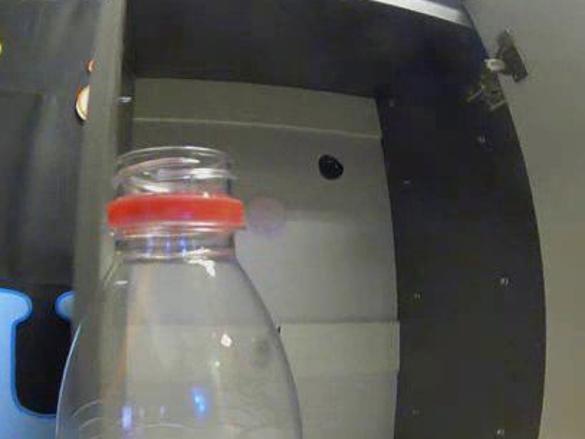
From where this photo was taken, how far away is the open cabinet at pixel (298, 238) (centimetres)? 60.1 centimeters.
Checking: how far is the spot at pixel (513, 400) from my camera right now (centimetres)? 36.6 centimeters.
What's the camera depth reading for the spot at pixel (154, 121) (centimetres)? 58.8 centimeters.
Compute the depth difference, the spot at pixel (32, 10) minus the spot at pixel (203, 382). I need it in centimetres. 71.9 centimeters.
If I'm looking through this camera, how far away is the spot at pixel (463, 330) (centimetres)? 46.9 centimeters.
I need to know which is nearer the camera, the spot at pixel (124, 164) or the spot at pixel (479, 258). The spot at pixel (124, 164).
